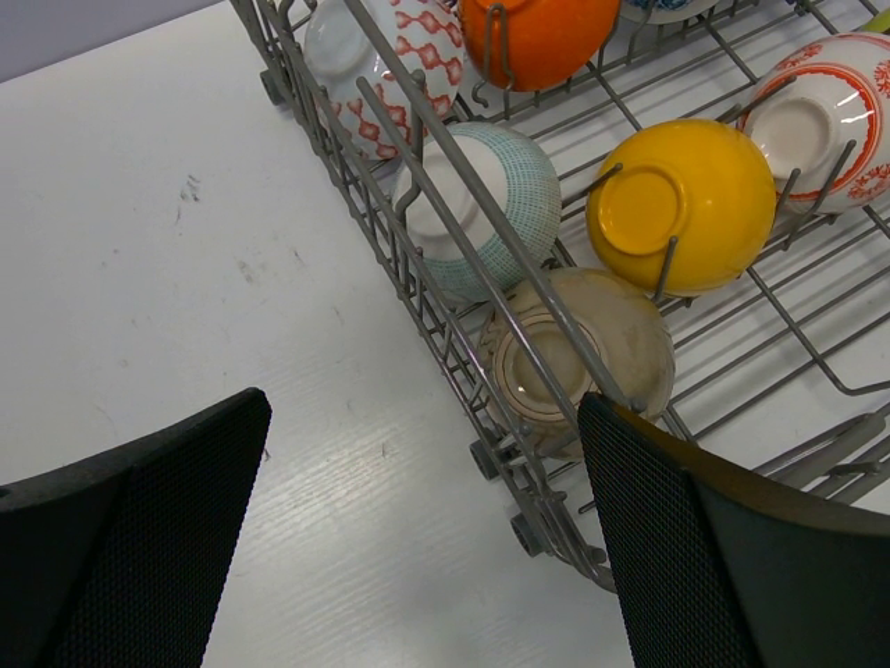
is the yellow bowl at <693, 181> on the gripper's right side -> Yes.
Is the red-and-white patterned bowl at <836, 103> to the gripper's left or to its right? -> Right.
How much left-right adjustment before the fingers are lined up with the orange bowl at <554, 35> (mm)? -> Right: 74 mm.
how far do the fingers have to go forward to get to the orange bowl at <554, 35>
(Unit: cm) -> 29.2 cm.
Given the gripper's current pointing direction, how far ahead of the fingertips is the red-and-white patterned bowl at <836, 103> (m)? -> 0.229 m.
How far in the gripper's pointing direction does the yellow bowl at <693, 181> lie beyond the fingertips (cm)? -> 17.3 cm.
